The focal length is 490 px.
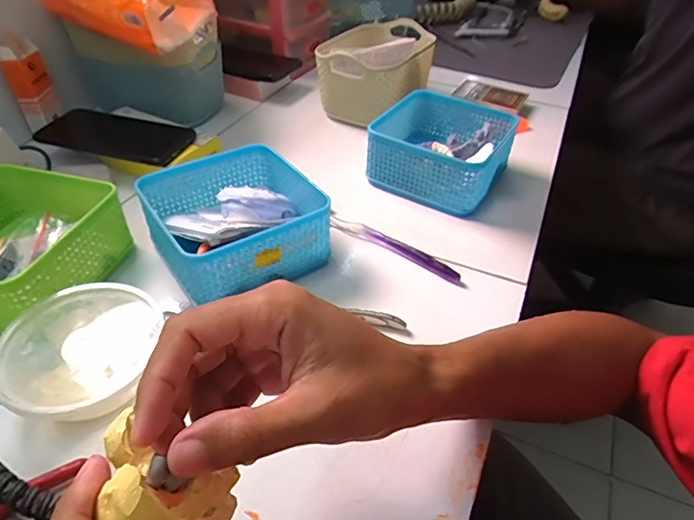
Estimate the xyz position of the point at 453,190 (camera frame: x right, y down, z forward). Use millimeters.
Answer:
(106, -69, 484)

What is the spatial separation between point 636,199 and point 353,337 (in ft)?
2.821

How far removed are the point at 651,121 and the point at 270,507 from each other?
88.8 cm

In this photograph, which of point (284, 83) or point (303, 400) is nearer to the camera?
point (303, 400)

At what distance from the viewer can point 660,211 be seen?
0.876 m

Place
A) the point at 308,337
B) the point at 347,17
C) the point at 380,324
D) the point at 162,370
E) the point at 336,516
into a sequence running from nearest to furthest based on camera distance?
the point at 162,370, the point at 308,337, the point at 336,516, the point at 380,324, the point at 347,17

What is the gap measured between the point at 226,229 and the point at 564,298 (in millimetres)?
1238

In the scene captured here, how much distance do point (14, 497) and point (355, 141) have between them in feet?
1.629

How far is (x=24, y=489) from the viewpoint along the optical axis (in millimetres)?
271

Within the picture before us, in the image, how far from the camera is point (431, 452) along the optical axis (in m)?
0.315

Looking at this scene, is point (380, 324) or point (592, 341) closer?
point (592, 341)

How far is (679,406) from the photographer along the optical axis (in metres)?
0.307

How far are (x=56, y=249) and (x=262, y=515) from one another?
0.795 feet

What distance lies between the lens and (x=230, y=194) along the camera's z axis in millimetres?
428

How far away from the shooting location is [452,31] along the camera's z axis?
87.8cm

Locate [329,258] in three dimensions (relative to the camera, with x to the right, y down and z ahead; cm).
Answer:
(-1.6, -0.1, 44.1)

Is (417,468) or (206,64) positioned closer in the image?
(417,468)

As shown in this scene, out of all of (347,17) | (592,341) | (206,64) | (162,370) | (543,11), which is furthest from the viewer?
(543,11)

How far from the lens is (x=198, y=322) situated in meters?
0.193

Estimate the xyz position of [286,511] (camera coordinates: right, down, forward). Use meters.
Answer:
(-0.035, 0.147, 0.284)

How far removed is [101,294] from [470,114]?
426 mm

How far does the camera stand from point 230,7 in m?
0.724

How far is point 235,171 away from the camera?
1.563 ft
